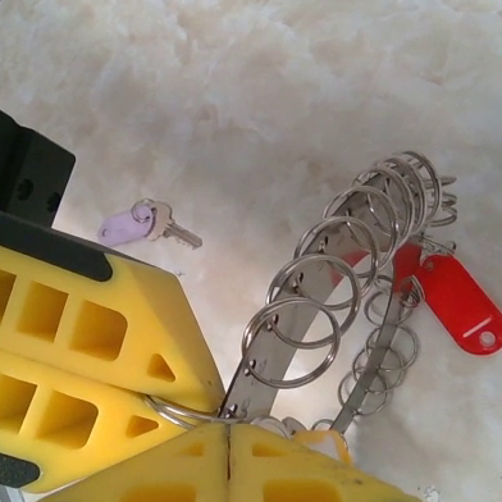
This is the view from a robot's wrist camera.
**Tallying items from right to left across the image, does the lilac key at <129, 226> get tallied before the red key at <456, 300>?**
No

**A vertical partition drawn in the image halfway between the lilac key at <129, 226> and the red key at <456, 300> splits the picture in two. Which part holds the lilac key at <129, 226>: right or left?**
Left

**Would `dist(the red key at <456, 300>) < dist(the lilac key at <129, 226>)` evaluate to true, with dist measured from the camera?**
Yes

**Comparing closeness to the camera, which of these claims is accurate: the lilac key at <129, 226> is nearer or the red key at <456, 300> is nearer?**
The red key is nearer

